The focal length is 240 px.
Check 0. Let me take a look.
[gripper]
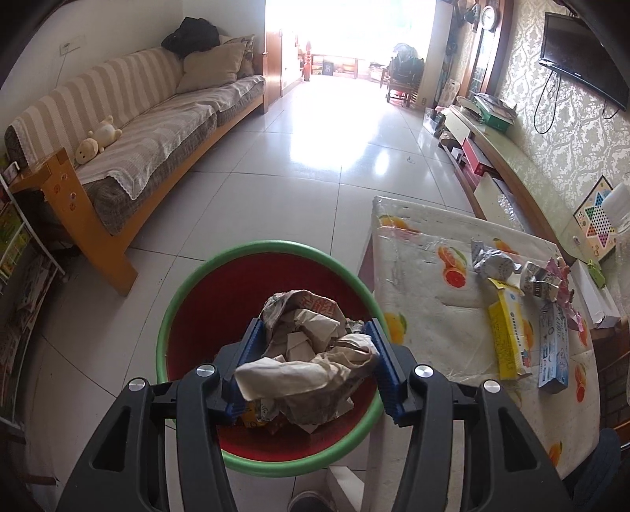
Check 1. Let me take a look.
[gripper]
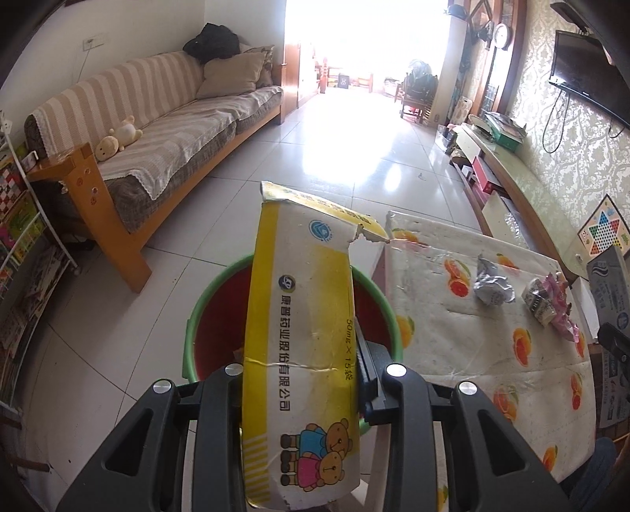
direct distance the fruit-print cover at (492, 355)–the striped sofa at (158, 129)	1449 millimeters
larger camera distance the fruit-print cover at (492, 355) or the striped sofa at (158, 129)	The striped sofa
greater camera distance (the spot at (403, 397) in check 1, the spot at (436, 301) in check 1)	The spot at (436, 301) in check 1
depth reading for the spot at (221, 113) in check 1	980 millimeters
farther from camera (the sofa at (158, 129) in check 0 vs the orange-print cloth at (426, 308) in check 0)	The sofa
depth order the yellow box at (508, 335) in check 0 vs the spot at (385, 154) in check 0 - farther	The spot at (385, 154) in check 0
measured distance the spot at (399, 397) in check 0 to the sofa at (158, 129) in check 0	1108 millimeters
